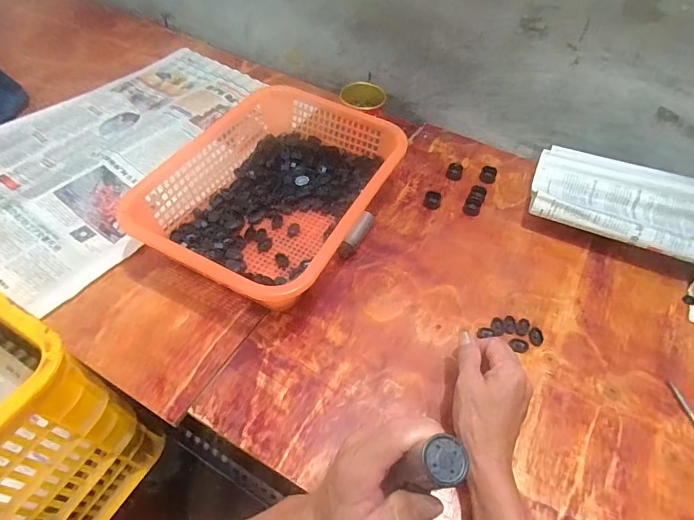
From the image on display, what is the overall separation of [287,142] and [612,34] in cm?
47.0

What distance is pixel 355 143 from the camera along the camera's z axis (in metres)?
0.66

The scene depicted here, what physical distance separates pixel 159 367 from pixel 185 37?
2.445 feet

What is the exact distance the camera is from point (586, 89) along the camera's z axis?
59.7 cm

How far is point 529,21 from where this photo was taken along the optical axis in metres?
0.57

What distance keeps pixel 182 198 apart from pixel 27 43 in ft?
2.03

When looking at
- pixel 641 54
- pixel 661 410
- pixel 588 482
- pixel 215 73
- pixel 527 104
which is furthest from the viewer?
pixel 215 73

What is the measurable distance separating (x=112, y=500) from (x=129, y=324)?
26.6cm

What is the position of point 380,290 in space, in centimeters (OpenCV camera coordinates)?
(4.5, 3.9, 54.9)

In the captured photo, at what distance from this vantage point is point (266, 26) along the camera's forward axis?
2.640ft

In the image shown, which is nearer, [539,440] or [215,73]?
[539,440]

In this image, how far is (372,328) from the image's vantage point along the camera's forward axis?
0.52 m

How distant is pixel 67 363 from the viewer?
0.43m

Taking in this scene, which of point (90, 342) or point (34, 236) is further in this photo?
point (34, 236)

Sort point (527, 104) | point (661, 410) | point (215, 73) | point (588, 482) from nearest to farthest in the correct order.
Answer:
point (588, 482) → point (661, 410) → point (527, 104) → point (215, 73)

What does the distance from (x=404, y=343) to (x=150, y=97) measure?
638 mm

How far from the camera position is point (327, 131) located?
673mm

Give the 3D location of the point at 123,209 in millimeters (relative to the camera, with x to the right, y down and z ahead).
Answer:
(-249, -57, 488)

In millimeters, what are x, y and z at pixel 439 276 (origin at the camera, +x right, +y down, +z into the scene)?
(124, 21, 560)

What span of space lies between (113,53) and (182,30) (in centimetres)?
14.7

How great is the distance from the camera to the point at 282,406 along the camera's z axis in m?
0.46

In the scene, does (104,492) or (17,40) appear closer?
(104,492)

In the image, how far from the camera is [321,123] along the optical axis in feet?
2.21
